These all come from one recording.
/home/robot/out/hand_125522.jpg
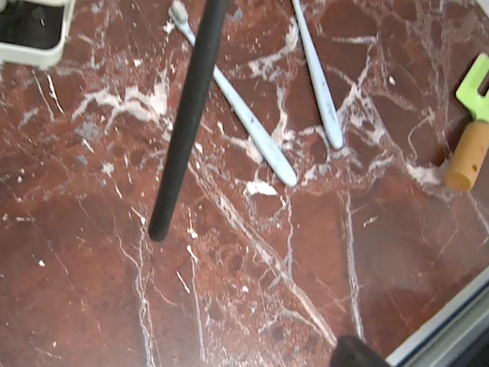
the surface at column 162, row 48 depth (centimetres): 36.6
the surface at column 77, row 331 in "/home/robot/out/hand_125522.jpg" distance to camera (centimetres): 28.1
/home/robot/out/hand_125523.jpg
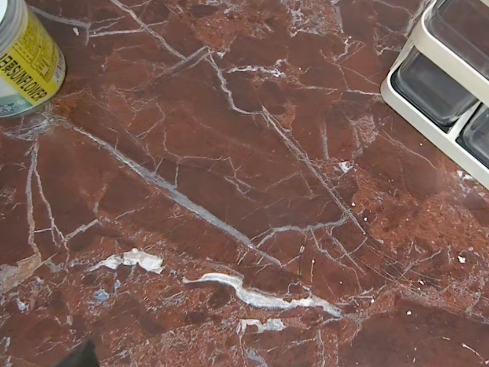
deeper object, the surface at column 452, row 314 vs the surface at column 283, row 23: surface at column 283, row 23
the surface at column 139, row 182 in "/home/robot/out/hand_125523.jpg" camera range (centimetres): 34.2
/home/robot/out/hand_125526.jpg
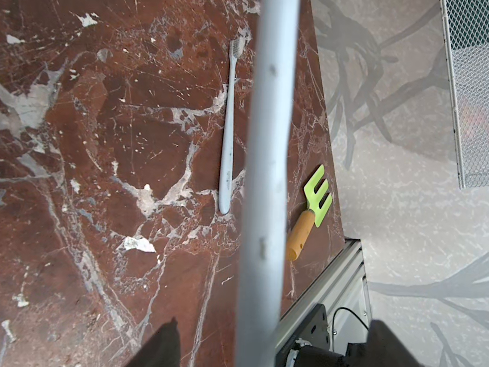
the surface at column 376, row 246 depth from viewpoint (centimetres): 59.5
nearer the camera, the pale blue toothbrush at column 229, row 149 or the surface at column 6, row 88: surface at column 6, row 88
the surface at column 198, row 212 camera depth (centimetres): 28.2
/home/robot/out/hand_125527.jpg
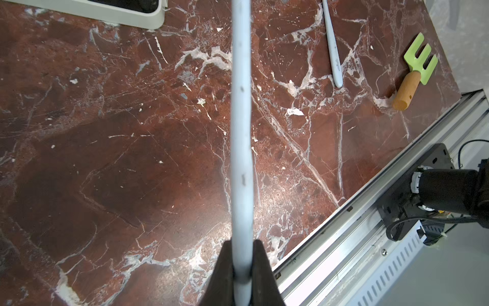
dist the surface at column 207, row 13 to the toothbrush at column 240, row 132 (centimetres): 23.3
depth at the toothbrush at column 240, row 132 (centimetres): 6.2
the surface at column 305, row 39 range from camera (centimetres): 26.5
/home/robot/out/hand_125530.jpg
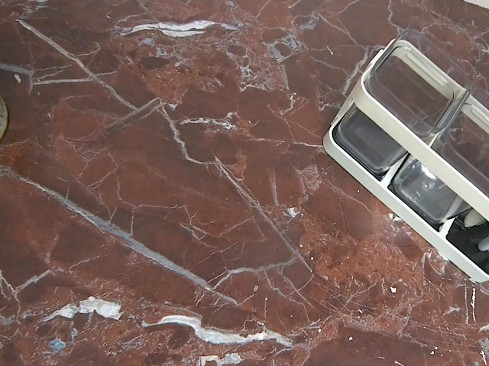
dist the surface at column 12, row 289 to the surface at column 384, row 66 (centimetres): 35.1
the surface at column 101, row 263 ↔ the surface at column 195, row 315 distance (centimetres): 8.7
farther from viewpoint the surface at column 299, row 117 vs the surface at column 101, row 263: surface at column 299, row 117
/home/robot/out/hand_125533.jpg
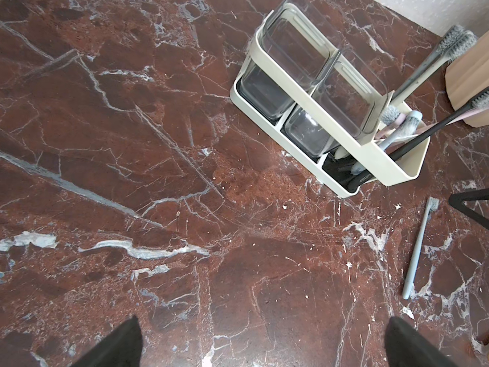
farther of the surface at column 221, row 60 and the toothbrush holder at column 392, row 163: surface at column 221, row 60
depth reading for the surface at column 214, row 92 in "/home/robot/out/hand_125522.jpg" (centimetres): 38.3
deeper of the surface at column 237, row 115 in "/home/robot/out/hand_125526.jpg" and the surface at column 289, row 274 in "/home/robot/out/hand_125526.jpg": surface at column 289, row 274 in "/home/robot/out/hand_125526.jpg"
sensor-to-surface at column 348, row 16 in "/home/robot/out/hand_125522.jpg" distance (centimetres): 48.9
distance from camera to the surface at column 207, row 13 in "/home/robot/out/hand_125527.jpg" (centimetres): 22.2
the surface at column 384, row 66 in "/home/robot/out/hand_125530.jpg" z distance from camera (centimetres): 31.5
